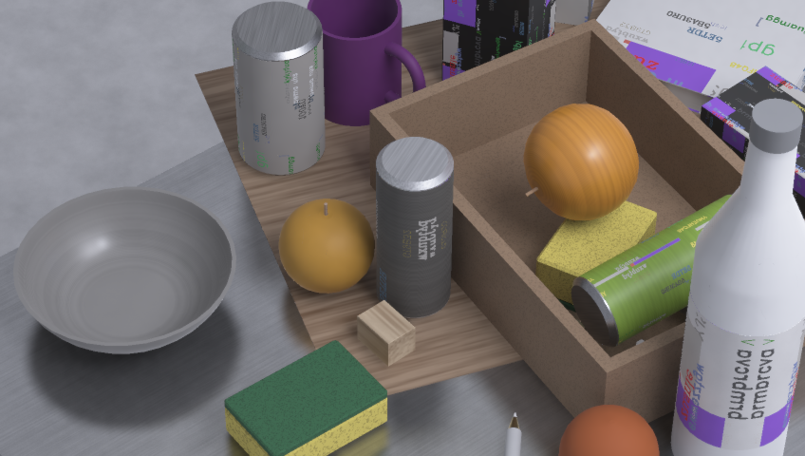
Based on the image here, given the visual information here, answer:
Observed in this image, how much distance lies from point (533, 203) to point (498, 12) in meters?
0.149

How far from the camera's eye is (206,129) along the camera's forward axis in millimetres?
2911

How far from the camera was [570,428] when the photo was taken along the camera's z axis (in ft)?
5.176

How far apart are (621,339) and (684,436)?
0.077 metres

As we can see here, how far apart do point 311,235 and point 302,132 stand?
12.4 cm

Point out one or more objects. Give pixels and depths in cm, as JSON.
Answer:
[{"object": "bowl", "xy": [124, 269], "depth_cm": 174.5}, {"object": "can", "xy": [641, 281], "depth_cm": 160.7}]

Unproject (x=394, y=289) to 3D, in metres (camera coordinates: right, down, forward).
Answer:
(-0.006, 0.043, 1.695)

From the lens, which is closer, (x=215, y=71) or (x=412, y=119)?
(x=412, y=119)

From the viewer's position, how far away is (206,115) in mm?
2929

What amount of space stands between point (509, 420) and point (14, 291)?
1.220 ft

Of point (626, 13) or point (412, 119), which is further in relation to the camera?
point (626, 13)

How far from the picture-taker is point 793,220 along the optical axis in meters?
1.468

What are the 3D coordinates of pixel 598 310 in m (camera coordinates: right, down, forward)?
(0.130, 0.055, 1.604)

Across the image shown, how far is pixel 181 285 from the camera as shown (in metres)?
1.733

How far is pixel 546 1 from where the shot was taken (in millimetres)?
1854

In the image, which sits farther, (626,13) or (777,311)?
(626,13)

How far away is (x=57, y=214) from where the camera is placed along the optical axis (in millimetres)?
1732

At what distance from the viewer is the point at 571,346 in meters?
1.611
